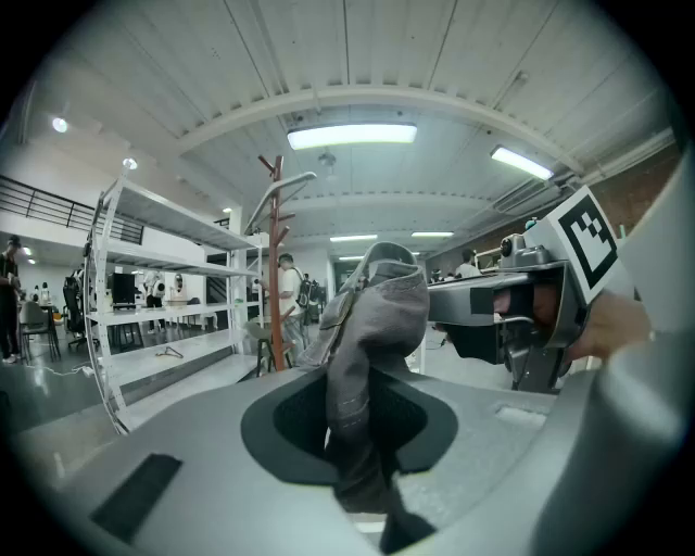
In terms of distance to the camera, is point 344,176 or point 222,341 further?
point 344,176

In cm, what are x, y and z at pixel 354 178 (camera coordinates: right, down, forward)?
(14.3, -167.2, 246.3)

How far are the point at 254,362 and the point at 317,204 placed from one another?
288.8cm

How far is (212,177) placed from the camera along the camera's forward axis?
1.73m

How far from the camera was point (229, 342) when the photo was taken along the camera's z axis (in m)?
1.55

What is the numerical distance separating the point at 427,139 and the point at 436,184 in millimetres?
1153

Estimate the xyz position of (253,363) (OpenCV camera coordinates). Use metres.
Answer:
(-1.317, 1.199, 2.013)

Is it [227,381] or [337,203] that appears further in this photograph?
[337,203]

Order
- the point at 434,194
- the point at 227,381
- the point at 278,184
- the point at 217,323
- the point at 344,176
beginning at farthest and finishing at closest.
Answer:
the point at 217,323 > the point at 434,194 > the point at 344,176 > the point at 227,381 > the point at 278,184

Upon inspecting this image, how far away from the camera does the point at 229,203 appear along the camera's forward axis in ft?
7.52

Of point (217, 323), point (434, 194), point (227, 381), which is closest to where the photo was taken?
point (227, 381)

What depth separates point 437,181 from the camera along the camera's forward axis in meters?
2.48

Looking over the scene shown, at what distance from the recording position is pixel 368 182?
2.59 meters

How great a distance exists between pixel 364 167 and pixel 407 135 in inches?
43.94

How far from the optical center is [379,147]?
1775mm

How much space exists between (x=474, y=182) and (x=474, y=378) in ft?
10.51

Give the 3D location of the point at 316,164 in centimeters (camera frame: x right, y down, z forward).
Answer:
(-42.3, -166.0, 206.4)

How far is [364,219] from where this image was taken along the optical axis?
4039mm

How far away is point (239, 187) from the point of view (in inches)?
88.99

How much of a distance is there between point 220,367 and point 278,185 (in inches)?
93.95

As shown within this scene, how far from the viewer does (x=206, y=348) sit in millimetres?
1240

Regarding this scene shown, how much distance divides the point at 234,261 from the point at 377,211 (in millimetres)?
3088

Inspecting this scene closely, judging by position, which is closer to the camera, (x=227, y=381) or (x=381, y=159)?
(x=227, y=381)
